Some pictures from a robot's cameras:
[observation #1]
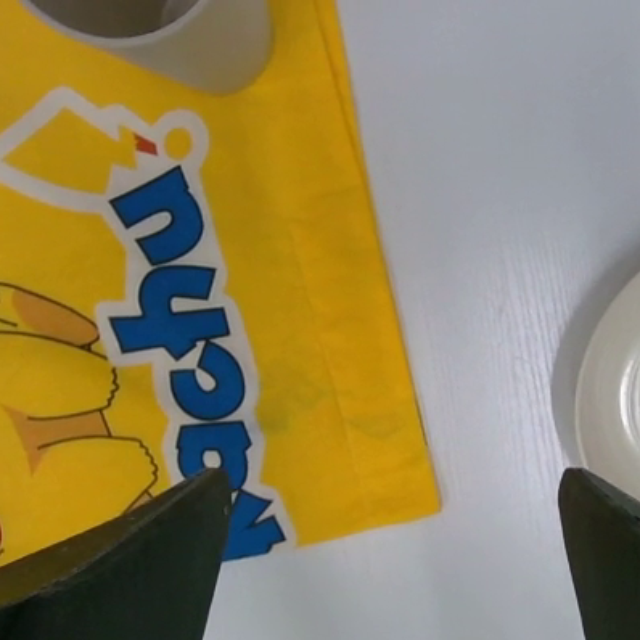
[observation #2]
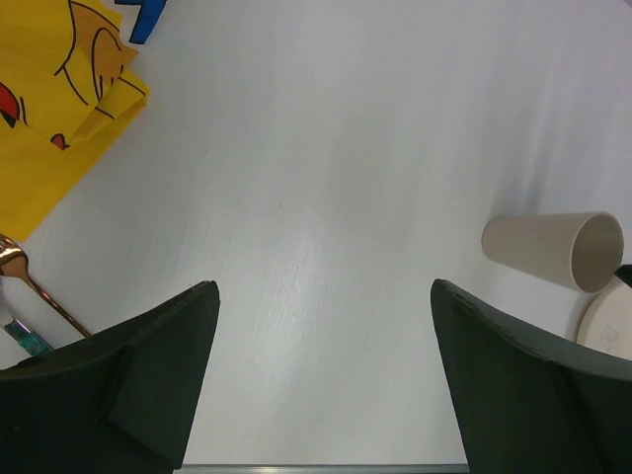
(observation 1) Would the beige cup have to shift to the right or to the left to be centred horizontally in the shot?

right

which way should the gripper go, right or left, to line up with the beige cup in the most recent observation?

right

